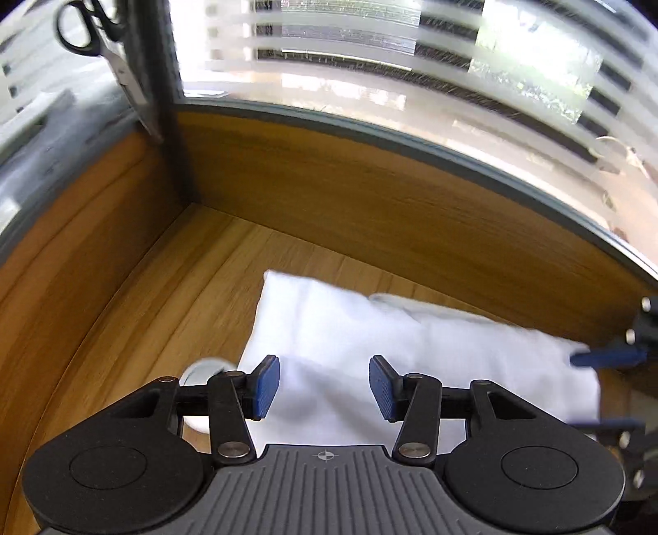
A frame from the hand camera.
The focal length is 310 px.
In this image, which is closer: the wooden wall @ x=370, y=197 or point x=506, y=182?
That would be point x=506, y=182.
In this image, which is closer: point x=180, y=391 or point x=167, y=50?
That would be point x=180, y=391.
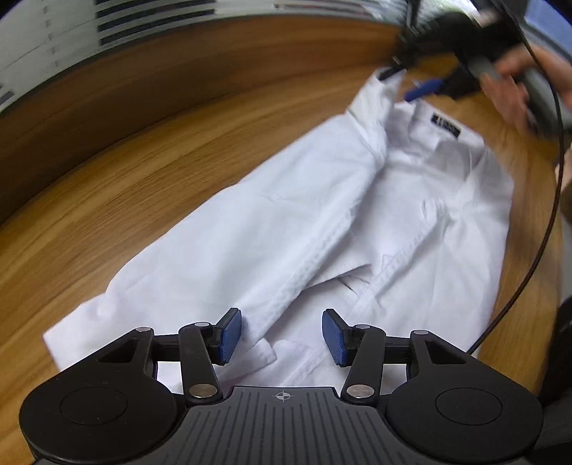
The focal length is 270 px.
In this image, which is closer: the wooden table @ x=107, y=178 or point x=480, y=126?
That would be the wooden table @ x=107, y=178.
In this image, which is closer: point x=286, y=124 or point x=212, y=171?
That would be point x=212, y=171.
